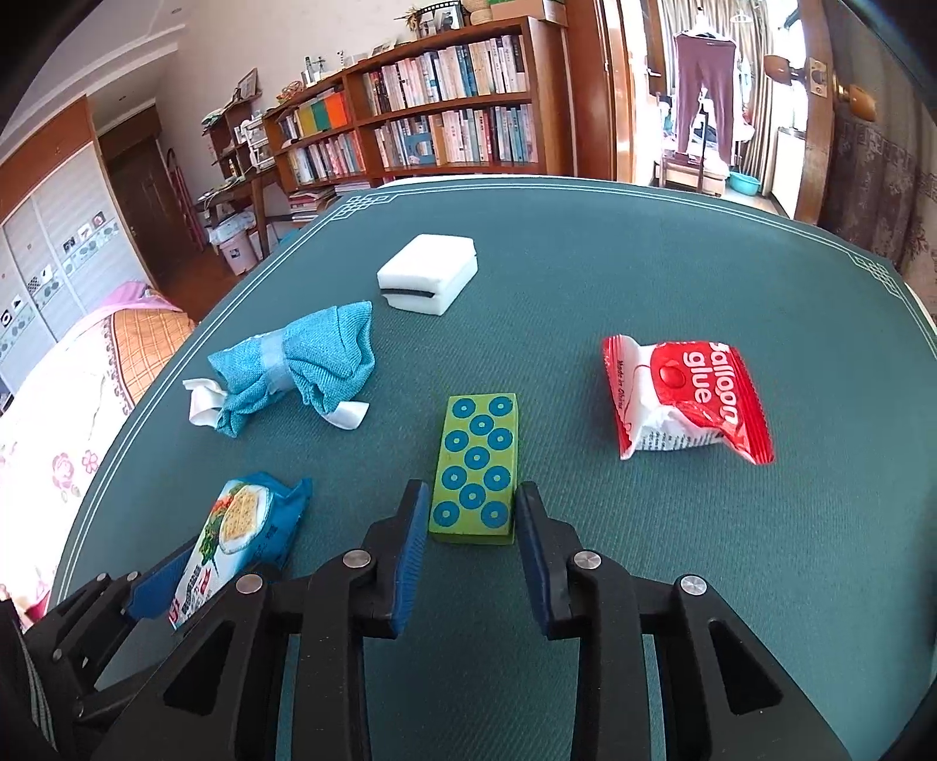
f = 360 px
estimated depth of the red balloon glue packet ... 5 inches
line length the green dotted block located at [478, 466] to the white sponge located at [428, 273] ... 5 inches
